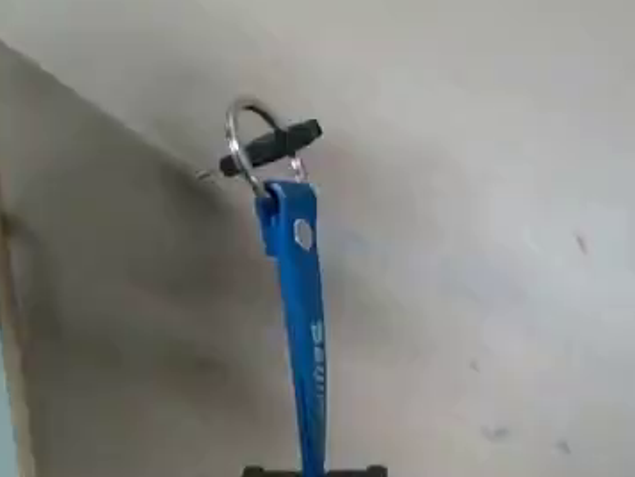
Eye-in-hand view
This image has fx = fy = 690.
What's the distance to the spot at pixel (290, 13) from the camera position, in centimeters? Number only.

32.0

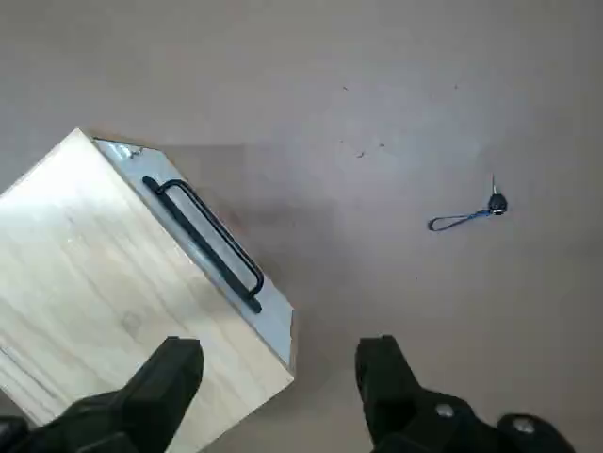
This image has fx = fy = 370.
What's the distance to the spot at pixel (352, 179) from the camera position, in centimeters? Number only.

57.3

